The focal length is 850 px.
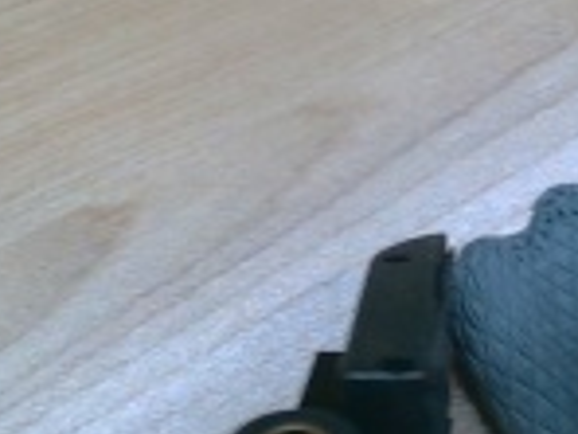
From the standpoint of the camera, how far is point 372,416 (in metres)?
0.072

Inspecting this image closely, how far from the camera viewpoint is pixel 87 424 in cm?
11.3

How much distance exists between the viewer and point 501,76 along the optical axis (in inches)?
5.05

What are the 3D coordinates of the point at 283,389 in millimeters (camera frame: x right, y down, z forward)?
(0, 22, 112)

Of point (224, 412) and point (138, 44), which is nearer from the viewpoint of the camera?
point (224, 412)

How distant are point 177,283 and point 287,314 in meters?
0.016

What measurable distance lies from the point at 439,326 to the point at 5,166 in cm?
7.8

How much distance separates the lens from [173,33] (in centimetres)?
14.0

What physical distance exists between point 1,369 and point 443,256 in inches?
2.43

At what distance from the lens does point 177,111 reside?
13.3 centimetres

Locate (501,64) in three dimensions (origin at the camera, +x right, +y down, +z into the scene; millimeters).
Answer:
(33, -24, 129)

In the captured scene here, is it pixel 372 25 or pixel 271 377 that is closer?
pixel 271 377

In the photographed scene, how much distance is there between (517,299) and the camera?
94mm

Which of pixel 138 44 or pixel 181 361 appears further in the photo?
pixel 138 44

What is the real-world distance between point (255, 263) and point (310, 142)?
2.0 centimetres

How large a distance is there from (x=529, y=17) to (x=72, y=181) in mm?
74

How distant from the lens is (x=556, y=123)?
123mm

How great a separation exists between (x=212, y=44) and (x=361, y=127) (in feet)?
0.091

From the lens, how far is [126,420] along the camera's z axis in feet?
0.371

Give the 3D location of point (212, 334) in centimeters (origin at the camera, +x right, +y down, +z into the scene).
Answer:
(-1.0, 1.6, 11.6)

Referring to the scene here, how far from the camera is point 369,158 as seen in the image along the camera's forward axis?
0.125 metres
